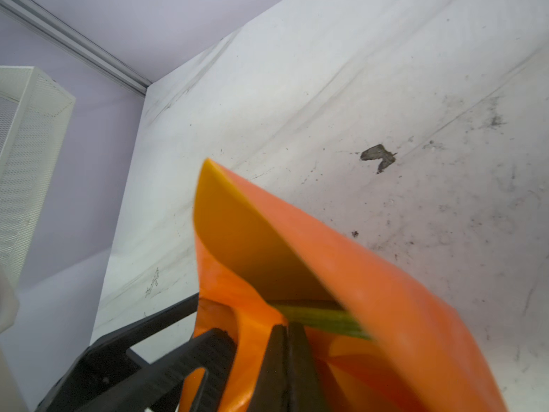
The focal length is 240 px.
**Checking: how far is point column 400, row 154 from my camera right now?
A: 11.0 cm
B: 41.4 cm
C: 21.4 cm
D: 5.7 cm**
C

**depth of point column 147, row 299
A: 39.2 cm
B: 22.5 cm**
A

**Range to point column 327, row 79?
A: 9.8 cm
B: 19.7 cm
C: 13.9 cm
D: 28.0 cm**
D

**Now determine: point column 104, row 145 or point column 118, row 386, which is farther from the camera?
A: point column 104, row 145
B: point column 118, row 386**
A

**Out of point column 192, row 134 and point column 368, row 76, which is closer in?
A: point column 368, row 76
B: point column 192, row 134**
A

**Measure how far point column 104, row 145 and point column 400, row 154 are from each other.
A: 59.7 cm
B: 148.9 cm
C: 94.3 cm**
A

